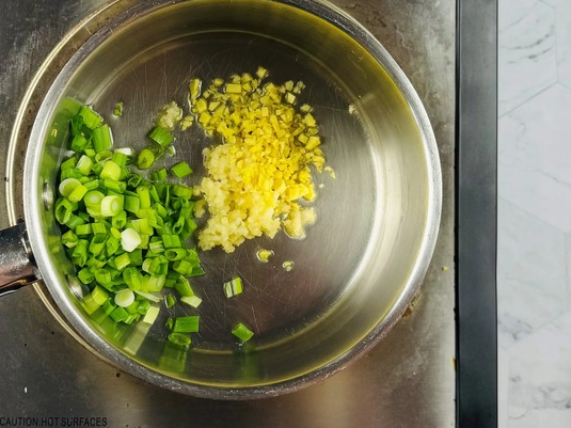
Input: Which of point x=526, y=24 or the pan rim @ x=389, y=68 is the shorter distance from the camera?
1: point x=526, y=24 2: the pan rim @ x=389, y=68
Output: 2
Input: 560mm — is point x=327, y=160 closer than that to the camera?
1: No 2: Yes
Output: 2
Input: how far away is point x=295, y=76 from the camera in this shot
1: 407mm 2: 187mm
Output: 1
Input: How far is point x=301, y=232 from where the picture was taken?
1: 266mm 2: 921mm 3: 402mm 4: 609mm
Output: 3
